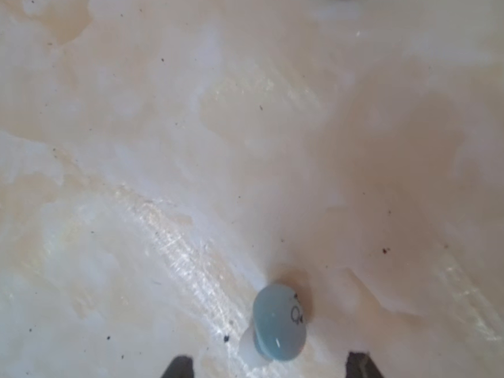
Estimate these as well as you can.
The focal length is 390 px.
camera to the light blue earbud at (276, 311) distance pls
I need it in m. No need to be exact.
approximately 0.12 metres
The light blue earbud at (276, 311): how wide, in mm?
approximately 15 millimetres
